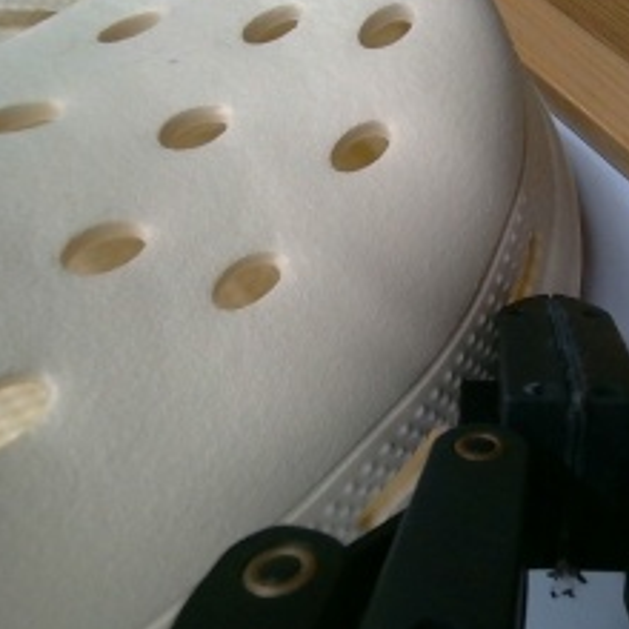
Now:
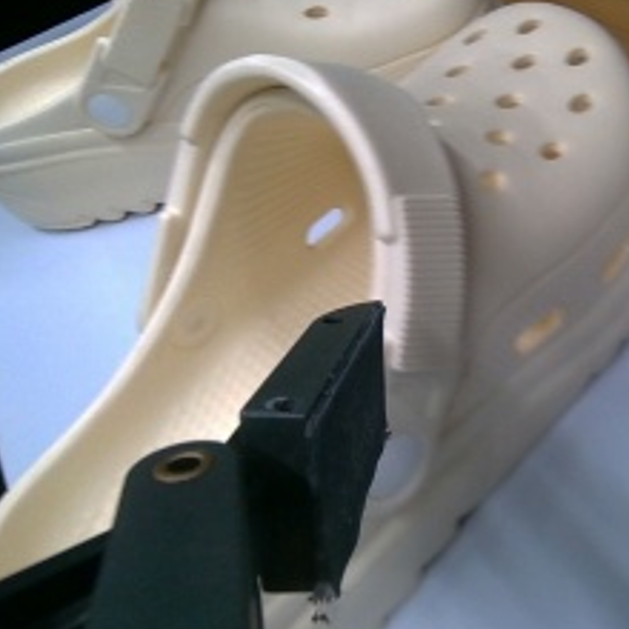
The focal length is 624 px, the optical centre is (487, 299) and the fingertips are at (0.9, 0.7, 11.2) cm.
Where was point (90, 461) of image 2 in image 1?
out of view
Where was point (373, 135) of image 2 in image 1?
out of view
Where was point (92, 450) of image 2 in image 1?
out of view
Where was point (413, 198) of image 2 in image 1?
out of view
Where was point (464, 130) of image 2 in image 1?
[19, 226]
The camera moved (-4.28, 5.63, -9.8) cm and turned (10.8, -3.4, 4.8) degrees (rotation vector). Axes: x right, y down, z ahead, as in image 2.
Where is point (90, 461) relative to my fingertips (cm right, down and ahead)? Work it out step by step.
Match in image 1: out of view, so can't triangulate
Estimated depth ≈ 17.2 cm
Right of the camera ≈ -11.1 cm
Down from the camera ≈ 4.5 cm
Offset = (right, down, depth) - fingertips = (-11.1, 4.5, 17.2) - (0.9, 0.7, 11.2) = (-12.0, 3.8, 6.0) cm
Between the fingers? no
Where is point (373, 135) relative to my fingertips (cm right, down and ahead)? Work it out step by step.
Match in image 1: out of view, so can't triangulate
Estimated depth ≈ 12.7 cm
Right of the camera = (x - centre x) · depth / focal length = (373 - 487) · 12.7 / 624 = -2.3 cm
Down from the camera = (y - centre y) · depth / focal length = (135 - 299) · 12.7 / 624 = -3.3 cm
Offset = (right, down, depth) - fingertips = (-2.3, -3.3, 12.7) - (0.9, 0.7, 11.2) = (-3.2, -4.0, 1.5) cm
Between the fingers? no
